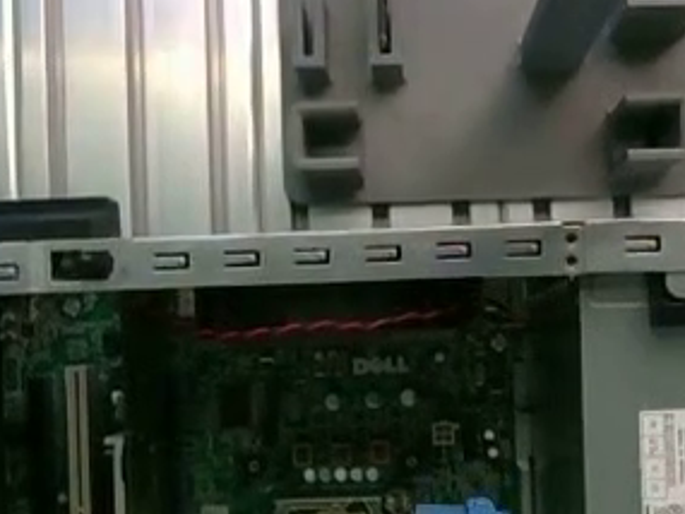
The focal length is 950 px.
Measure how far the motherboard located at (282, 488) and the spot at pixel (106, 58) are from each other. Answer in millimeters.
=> 228
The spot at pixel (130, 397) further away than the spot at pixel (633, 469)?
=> Yep
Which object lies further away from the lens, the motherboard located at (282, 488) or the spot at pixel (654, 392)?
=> motherboard located at (282, 488)
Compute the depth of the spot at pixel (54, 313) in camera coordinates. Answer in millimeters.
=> 464
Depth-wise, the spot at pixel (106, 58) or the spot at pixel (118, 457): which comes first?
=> spot at pixel (118, 457)
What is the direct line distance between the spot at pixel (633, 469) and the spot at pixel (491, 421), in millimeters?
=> 146
